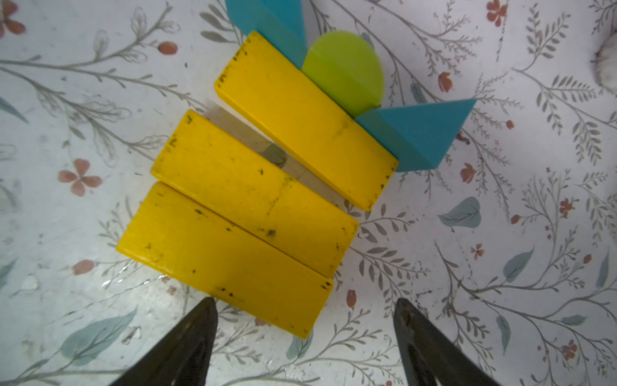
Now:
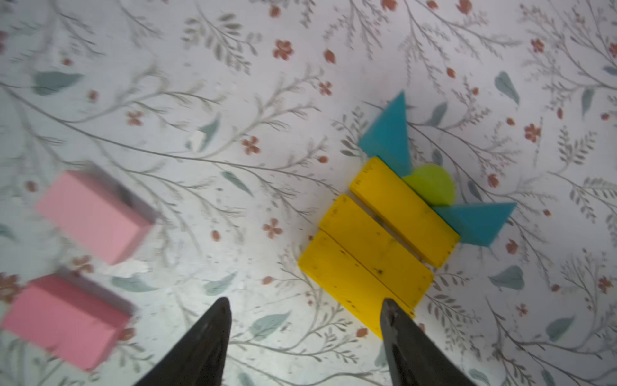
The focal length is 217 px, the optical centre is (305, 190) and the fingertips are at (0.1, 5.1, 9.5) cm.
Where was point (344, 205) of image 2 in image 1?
[189, 128]
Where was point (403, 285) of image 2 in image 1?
[312, 246]
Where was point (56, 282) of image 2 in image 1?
out of view
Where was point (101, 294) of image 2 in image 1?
out of view
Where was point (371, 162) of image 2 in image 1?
[246, 43]
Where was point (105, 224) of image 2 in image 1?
out of view
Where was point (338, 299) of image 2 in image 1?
[202, 289]
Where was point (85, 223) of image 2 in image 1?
out of view
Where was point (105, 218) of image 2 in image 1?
out of view
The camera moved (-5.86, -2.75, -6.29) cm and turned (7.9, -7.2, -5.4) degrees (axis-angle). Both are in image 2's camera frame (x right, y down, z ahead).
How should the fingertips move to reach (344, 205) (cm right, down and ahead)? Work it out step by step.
Same point in image 1: (189, 128)
Lens distortion: small
Corrected for the turn = (189, 128) rotated by (-7.9, 7.2, 5.4) degrees = (229, 153)
Parallax in x = 229 - 344 = -115 px
Pixels from centre = 229 - 305 = -76 px
Depth = (focal length * move right - pixels from centre * move ahead) / parallax = (217 * (-5.86) - (-76) * (-6.29)) / (-115) = (-1271.62 - 478.04) / (-115) = -1749.66 / (-115) = 15.2 cm
Right of the camera = (x - centre x) * depth / focal length = (344 - 305) * 15.2 / 217 = 2.7 cm
Down from the camera = (y - centre y) * depth / focal length = (205 - 190) * 15.2 / 217 = 1.1 cm
Offset = (right, down, depth) - fingertips = (2.7, 1.1, 15.2) - (0.1, 5.1, 9.5) = (2.6, -4.0, 5.7) cm
Between the fingers? no
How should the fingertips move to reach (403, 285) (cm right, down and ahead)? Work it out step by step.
Same point in image 1: (312, 246)
Lens distortion: small
Corrected for the turn = (312, 246) rotated by (-7.9, 7.2, 5.4) degrees = (333, 282)
Parallax in x = 333 - 403 = -70 px
Pixels from centre = 333 - 305 = 28 px
Depth = (focal length * move right - pixels from centre * move ahead) / parallax = (217 * (-5.86) - 28 * (-6.29)) / (-70) = (-1271.62 - (-176.12)) / (-70) = -1095.5 / (-70) = 15.7 cm
Right of the camera ~ 7.0 cm
Down from the camera ~ 6.4 cm
Offset = (right, down, depth) - fingertips = (7.0, 6.4, 15.7) - (0.1, 5.1, 9.5) = (6.9, 1.3, 6.2) cm
Between the fingers? no
